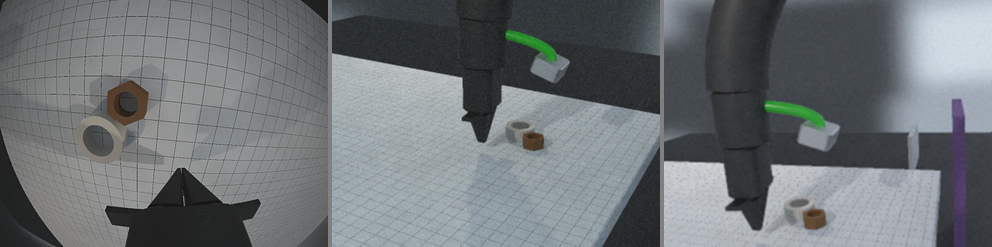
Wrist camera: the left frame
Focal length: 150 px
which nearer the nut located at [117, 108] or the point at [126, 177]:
nut located at [117, 108]
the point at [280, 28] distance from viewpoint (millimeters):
100
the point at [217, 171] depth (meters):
0.156
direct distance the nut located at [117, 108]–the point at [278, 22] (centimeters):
18.9
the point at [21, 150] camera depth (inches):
6.2
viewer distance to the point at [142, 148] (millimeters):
147
